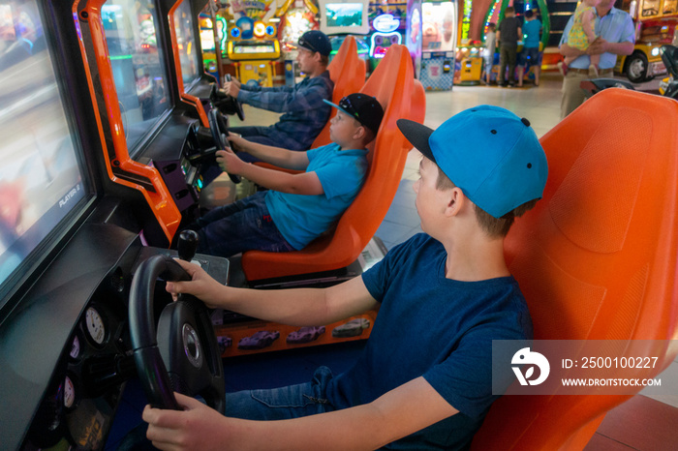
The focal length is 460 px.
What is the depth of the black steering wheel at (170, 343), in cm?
79.6
